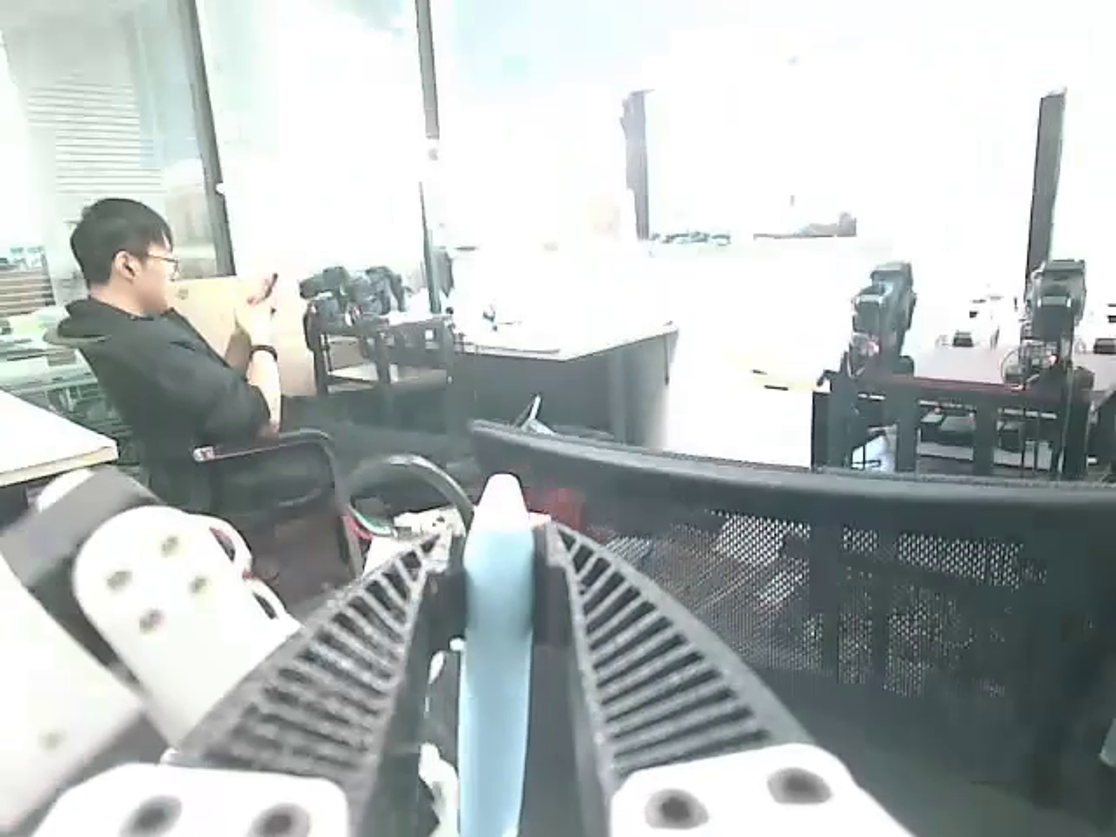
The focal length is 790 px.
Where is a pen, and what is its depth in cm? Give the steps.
Location: (499, 696)
Endpoints: (462, 655), (530, 658)
Span in the image = √((530 - 462)² + (658 - 655)²) = 68 px
Physical span ≈ 1.1 cm
Depth = focal length · physical span / span in the image = 790 · 1.1 / 68 = 12.8 cm
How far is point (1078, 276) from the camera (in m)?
1.124
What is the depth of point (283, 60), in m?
3.420
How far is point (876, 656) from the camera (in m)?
0.510
